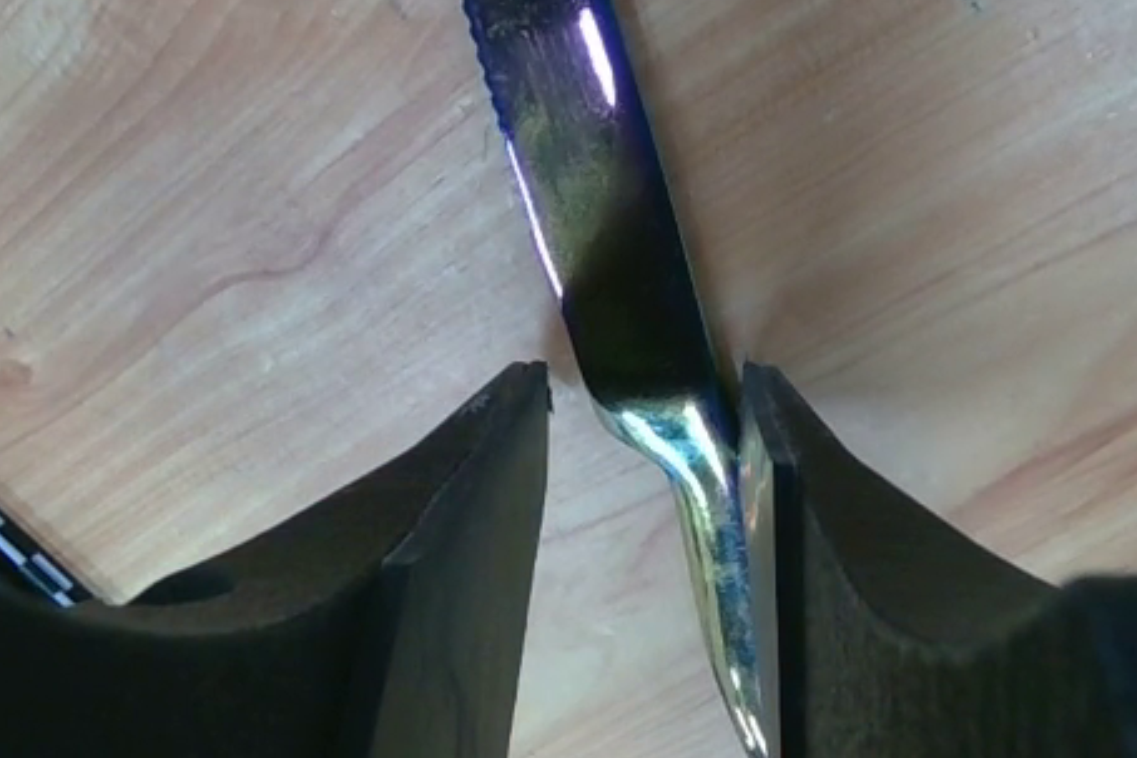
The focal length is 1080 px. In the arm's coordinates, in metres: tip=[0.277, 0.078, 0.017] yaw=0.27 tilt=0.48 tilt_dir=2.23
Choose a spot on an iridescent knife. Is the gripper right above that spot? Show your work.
Iridescent knife: pixel (550, 46)
Spot straight below the gripper: (645, 389)
Gap right in the picture ≈ -0.011 m
Gap up in the picture ≈ 0.048 m
Picture right, in the arm's axes = (cos(yaw), sin(yaw)) = (cos(0.27), sin(0.27)) = (0.964, 0.267)
Picture up, in the arm's axes = (-sin(yaw), cos(yaw)) = (-0.267, 0.964)
Move = gap right × picture right + gap up × picture up = -0.011 × (0.964, 0.267) + 0.048 × (-0.267, 0.964) = (-0.023, 0.043) m
Target = tip + move = (0.277, 0.078) + (-0.023, 0.043) = (0.254, 0.121) m
Length of the move = √((-0.023)² + 0.043²) = 0.049 m
Lined up (within 0.02 m)? 0.049 ≥ 0.02, so no
